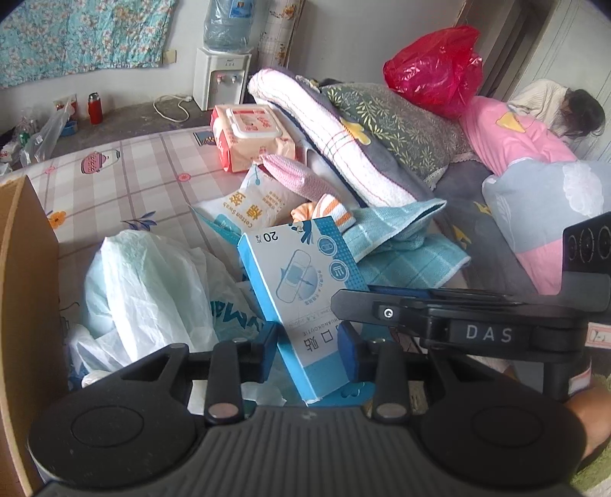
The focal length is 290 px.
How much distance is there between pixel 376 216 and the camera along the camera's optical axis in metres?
0.298

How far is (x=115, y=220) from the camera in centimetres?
31.1

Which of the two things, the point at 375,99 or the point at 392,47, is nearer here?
the point at 375,99

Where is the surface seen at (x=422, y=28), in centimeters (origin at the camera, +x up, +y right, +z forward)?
(197.9, 96.9, 167.4)

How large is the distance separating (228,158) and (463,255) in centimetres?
32.8

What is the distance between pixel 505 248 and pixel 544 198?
127 mm

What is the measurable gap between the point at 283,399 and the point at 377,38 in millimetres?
2401

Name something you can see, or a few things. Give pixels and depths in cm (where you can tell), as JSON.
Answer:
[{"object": "cardboard box", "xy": [23, 291]}, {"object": "blue-and-white bandage box", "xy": [302, 283], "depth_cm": 15.1}, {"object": "cotton-swab pack", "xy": [260, 207], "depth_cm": 33.5}, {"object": "orange-striped cloth", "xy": [332, 208]}, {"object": "light-blue towel", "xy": [405, 245], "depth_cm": 27.0}, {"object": "pink cloth", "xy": [294, 176], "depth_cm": 32.1}]

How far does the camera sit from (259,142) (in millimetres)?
393

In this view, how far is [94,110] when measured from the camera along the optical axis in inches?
43.07

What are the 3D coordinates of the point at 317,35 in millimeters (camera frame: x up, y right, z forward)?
(1530, 62, 1486)

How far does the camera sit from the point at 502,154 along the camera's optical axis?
0.515 metres

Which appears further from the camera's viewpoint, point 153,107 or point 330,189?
point 153,107

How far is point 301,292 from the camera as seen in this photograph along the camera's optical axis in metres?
0.149

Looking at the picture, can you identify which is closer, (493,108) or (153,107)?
(493,108)

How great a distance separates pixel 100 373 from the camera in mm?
130

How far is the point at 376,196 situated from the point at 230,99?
1.509 m

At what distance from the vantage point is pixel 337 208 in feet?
0.913
